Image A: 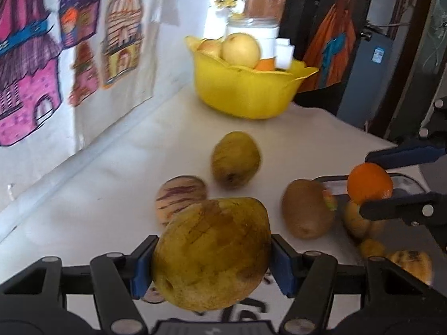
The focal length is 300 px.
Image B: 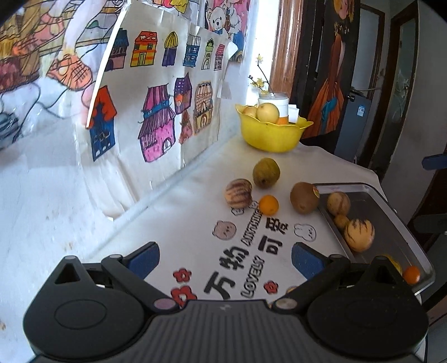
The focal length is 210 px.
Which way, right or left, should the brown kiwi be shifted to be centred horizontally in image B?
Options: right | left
left
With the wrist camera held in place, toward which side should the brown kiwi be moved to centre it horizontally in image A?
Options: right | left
left
